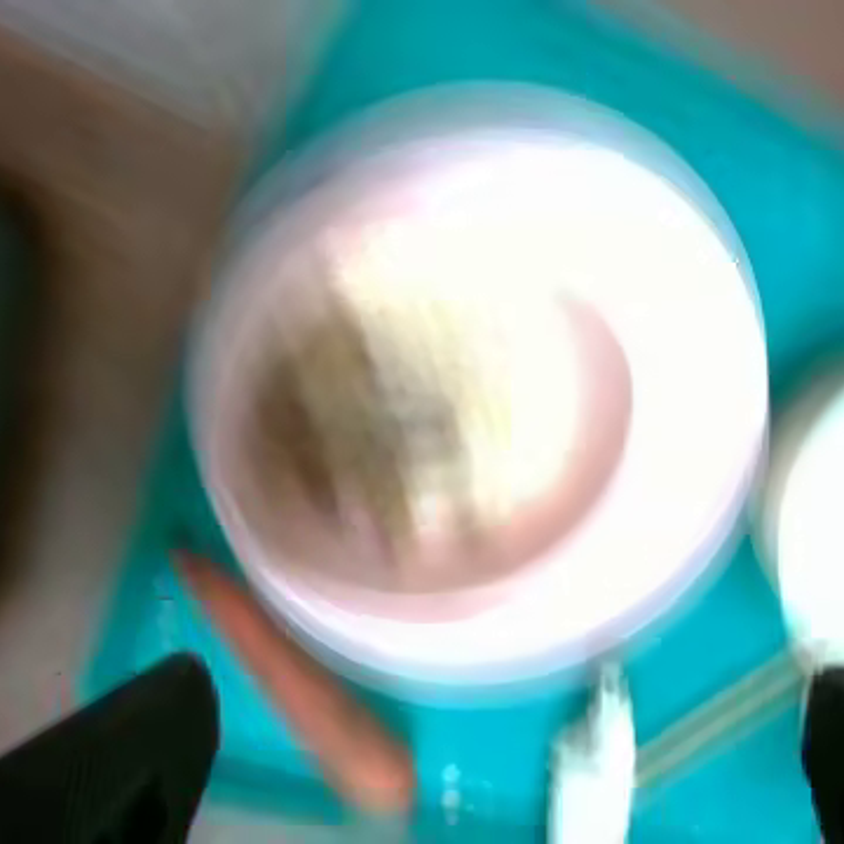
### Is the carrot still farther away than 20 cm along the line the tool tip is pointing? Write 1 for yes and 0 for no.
0

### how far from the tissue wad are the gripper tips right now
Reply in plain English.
roughly 21.4 cm

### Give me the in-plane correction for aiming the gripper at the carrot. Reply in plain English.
Slide 7.6 cm to the left and 12.6 cm down.

